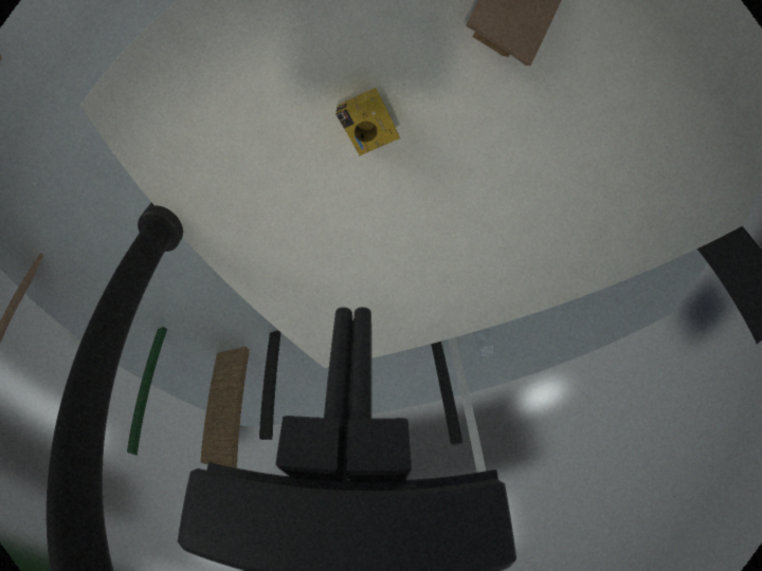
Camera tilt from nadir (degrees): 49°
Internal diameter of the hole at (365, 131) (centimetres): 2.6 centimeters
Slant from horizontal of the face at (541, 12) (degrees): 10°
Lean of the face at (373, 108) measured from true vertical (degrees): 90°
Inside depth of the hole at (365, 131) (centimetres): 4.0 centimeters
